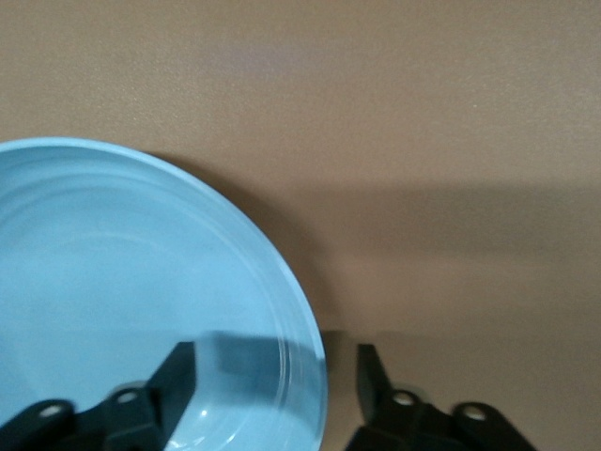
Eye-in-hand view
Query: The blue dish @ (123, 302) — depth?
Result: 6.5 in
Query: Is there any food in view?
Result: No, there is no food in view.
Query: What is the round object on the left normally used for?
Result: Serving or holding food
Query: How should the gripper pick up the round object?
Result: Grip it gently by the rim and keep it level while lifting.
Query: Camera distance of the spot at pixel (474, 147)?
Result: 5.7 in
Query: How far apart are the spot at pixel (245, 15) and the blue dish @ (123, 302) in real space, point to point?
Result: 5.3 in
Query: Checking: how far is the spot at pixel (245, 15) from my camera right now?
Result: 5.6 in
